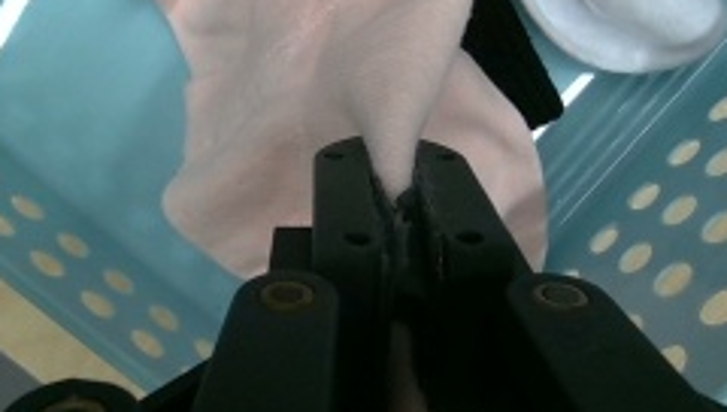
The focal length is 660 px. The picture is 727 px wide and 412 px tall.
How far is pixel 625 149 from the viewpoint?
0.627ft

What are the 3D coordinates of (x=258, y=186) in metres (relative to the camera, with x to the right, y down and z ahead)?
(-0.024, -0.005, 0.149)

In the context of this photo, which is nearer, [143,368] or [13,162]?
[143,368]

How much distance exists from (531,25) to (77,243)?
0.137 meters

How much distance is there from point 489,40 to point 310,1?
0.055 m

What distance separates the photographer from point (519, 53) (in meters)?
0.176

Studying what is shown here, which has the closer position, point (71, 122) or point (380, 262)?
point (380, 262)

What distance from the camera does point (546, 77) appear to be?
178mm

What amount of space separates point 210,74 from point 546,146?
3.81 inches

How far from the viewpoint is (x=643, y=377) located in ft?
0.206

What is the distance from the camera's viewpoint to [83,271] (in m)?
0.162

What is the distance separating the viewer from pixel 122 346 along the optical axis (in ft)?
0.494

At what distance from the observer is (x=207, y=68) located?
172 millimetres

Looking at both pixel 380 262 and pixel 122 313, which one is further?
pixel 122 313

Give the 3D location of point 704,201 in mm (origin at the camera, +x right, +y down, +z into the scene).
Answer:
(77, -1, 154)

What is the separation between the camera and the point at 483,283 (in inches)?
3.16

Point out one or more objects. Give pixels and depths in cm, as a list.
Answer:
- pink sock (322, 25): 14.4 cm
- basket floor (65, 101): 18.0 cm

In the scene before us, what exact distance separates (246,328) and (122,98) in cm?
13.3
